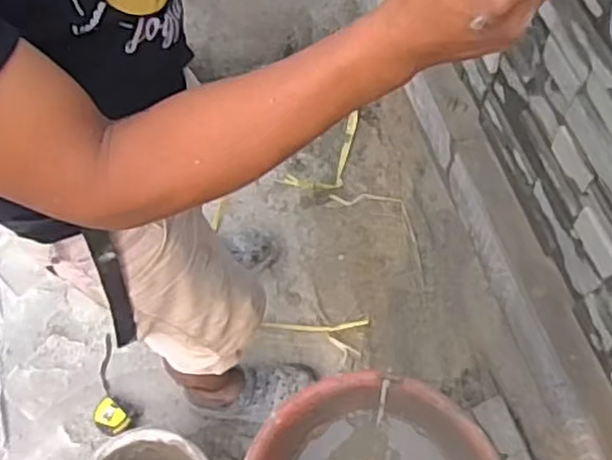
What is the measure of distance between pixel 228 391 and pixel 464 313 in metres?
0.48

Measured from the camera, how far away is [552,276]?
3.739 ft

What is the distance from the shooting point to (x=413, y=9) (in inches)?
16.75

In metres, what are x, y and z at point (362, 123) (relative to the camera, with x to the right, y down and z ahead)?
(0.130, -0.245, 1.566)

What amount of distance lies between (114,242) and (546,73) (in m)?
0.66

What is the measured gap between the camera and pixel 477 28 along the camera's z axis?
1.361 feet

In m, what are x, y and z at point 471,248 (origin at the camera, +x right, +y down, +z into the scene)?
(0.331, 0.035, 1.378)

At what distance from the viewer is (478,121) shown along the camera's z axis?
1265mm

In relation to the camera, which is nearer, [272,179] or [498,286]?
[498,286]

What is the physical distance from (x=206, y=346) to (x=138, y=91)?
45.4 centimetres

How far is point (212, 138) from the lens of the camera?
0.46 m

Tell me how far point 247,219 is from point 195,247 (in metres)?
0.69

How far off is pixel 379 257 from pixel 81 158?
41.40 inches

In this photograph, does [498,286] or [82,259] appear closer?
[82,259]

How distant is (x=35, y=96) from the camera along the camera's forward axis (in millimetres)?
425

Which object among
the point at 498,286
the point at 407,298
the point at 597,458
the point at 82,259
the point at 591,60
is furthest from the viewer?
the point at 407,298

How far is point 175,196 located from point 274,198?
104.2cm

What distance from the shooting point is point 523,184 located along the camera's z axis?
3.829 feet

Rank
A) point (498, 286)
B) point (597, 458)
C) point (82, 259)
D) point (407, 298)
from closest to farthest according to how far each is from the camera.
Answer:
point (82, 259) → point (597, 458) → point (498, 286) → point (407, 298)

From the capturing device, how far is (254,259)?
1.42 meters

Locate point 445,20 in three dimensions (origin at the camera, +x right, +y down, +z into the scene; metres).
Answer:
(0.086, -0.130, 0.421)

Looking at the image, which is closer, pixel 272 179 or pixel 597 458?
pixel 597 458

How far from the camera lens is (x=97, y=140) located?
461 millimetres
